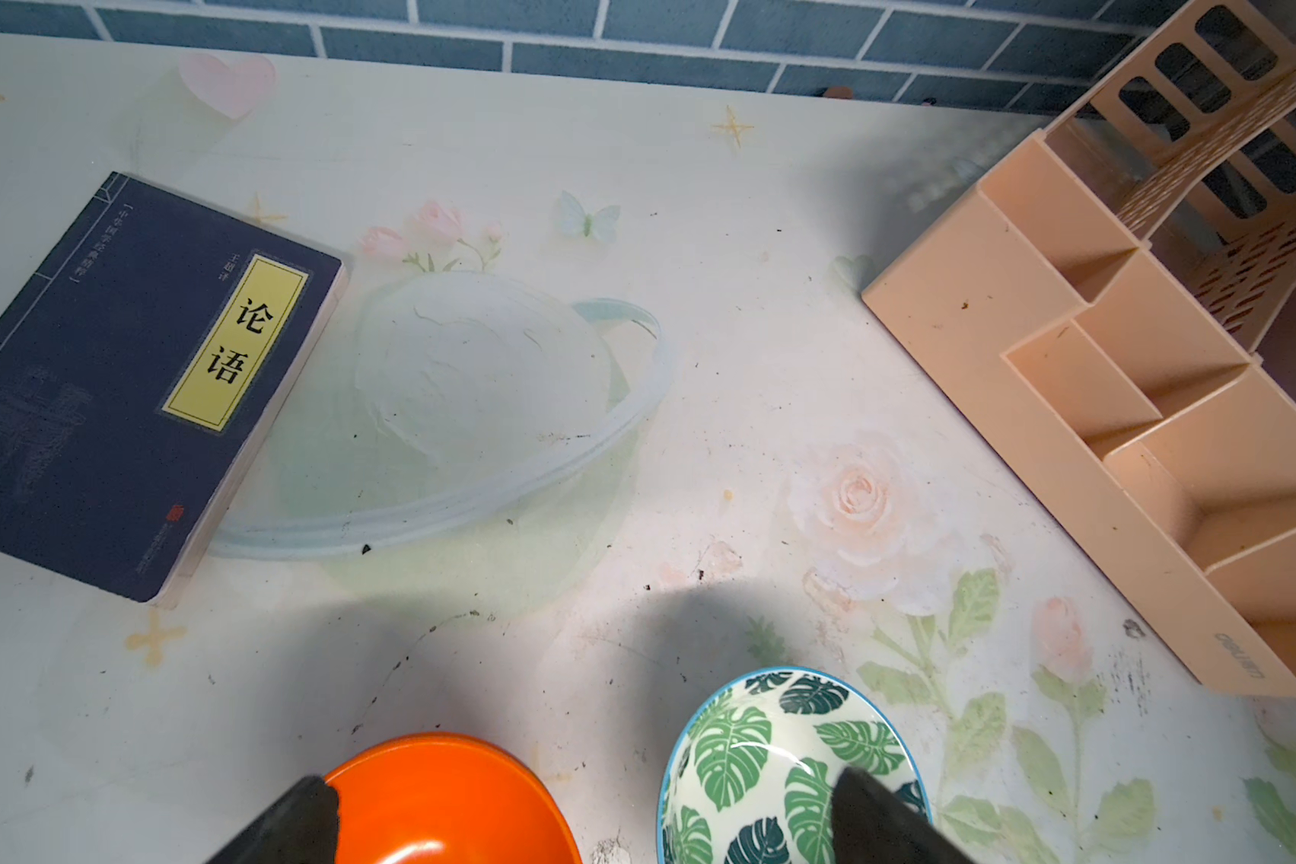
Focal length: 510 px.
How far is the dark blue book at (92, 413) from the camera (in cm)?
23.3
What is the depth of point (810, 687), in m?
0.235
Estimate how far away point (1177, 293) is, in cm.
26.8
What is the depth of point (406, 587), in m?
0.252
